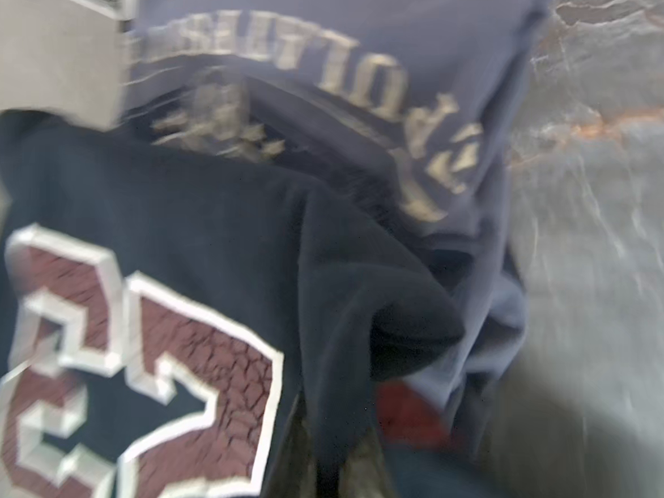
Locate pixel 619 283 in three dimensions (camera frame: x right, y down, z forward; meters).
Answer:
(0.093, 0.010, 0.125)

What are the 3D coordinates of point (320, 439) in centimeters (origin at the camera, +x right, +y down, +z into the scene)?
(-0.2, 3.5, 7.9)

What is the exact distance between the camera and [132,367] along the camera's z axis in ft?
0.445

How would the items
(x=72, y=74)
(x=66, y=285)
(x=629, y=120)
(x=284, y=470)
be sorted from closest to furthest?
(x=284, y=470) < (x=629, y=120) < (x=66, y=285) < (x=72, y=74)

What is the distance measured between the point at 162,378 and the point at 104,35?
274 mm

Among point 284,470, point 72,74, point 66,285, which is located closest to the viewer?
point 284,470

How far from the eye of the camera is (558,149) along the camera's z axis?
0.129 meters

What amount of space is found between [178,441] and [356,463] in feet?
0.253

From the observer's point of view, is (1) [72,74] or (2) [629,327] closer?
(2) [629,327]

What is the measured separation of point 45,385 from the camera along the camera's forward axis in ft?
0.512

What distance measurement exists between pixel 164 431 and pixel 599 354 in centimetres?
14.4

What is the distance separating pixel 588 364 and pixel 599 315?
0.052 feet

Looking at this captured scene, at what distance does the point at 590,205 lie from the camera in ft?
0.415

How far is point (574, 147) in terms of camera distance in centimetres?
12.6

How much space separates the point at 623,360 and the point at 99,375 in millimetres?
179

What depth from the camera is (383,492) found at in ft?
0.220

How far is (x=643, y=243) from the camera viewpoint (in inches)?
4.76

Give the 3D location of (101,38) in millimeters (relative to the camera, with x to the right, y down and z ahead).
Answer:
(-179, -152, 277)

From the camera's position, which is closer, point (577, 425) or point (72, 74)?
point (577, 425)

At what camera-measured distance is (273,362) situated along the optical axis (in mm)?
108

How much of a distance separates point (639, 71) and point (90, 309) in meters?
0.203

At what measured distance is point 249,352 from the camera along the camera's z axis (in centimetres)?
11.2

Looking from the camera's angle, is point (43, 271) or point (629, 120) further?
point (43, 271)
